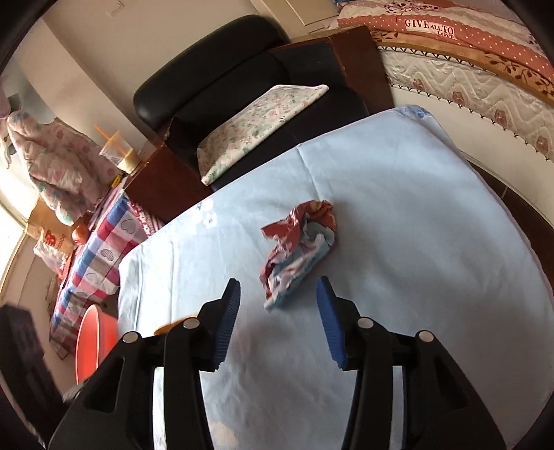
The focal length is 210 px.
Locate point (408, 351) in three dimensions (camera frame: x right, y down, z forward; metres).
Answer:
(0.051, 0.049, 0.062)

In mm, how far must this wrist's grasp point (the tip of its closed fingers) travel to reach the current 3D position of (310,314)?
41

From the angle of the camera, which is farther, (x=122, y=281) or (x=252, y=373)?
(x=122, y=281)

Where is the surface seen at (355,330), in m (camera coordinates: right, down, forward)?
(0.031, 0.040, 0.073)

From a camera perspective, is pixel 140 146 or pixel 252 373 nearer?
pixel 252 373

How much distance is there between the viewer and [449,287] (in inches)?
4.13

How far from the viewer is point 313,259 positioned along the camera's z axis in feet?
0.505

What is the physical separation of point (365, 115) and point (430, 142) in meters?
0.520

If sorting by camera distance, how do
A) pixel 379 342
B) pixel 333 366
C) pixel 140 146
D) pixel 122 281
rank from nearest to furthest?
pixel 379 342 < pixel 333 366 < pixel 122 281 < pixel 140 146

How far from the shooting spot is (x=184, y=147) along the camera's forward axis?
23.13 inches

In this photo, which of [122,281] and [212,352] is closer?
[212,352]

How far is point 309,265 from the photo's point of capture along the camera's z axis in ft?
0.503

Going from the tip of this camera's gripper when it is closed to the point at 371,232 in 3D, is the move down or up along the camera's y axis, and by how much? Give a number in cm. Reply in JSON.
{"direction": "up", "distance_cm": 3.3}

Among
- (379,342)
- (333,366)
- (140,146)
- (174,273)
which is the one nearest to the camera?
(379,342)

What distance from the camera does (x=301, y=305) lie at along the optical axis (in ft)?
0.512

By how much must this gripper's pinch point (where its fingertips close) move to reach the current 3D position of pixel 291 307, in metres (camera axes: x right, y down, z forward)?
(0.010, 0.026, 0.030)

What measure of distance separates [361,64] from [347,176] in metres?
0.606

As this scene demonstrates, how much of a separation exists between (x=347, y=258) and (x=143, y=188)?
549mm

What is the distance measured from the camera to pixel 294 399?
116 mm

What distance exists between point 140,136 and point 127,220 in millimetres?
632

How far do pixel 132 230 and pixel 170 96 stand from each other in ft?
2.118

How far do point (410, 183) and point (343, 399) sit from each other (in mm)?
177

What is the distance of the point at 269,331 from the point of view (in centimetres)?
15.6

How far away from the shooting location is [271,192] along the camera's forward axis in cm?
23.5

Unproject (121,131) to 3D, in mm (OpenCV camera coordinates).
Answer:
(-824, -510, 812)

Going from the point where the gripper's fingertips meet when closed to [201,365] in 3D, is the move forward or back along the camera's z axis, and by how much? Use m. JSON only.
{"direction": "back", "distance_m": 0.066}

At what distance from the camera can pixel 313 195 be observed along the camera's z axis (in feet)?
0.684
